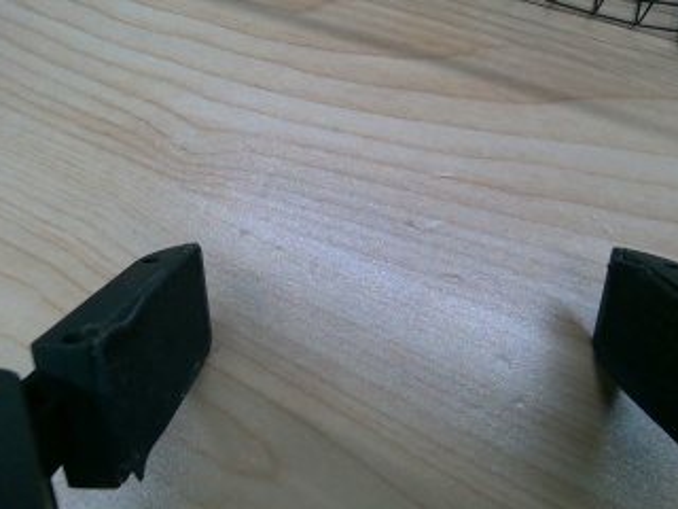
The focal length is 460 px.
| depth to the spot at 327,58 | 5.4 inches |
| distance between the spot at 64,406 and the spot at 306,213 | 2.6 inches |
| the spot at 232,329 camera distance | 4.0 inches |
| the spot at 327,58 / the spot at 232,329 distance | 3.4 inches |
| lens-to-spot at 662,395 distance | 2.7 inches |
